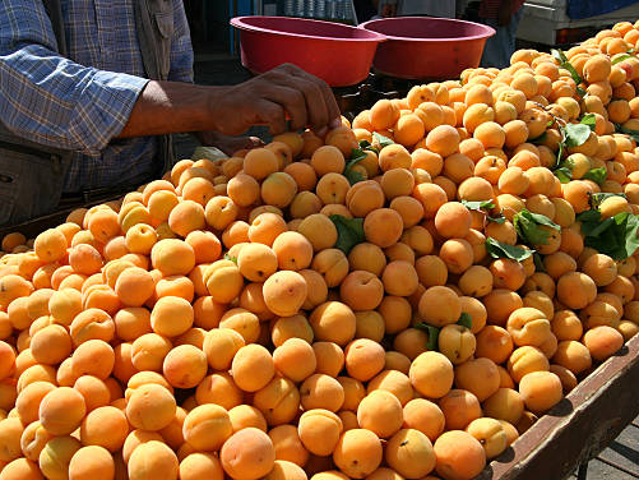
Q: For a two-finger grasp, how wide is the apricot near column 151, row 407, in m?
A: Looks like 0.047 metres.
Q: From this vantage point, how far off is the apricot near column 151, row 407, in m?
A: About 0.917 metres from the camera.
